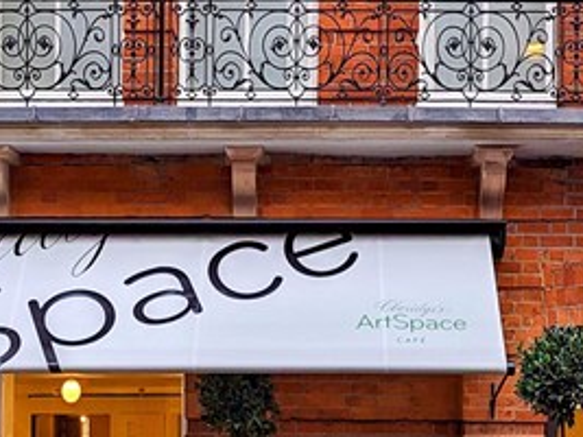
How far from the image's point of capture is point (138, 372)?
8.38 meters

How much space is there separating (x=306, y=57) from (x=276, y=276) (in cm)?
133

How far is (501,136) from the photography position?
28.6 feet

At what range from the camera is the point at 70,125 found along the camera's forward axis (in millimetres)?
8627

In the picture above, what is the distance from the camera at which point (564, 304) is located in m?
9.11

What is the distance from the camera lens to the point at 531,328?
30.0 ft

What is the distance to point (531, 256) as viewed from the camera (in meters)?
9.17

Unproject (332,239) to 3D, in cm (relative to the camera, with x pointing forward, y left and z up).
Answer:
(898, -24, -12)

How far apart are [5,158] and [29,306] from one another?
2.96 feet

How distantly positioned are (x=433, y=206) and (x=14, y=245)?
244 centimetres

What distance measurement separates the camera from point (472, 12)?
9.10 m

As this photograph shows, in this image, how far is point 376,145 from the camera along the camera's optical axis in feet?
28.9

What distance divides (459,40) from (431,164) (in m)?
0.75

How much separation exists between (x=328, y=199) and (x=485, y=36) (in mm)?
1351

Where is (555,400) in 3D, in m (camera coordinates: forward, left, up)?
(8.35, -1.40, -0.97)

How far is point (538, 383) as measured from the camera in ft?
27.4

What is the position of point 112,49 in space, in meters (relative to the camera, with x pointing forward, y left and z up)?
(9.04, 1.03, 0.98)

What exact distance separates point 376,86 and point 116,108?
1.51 metres
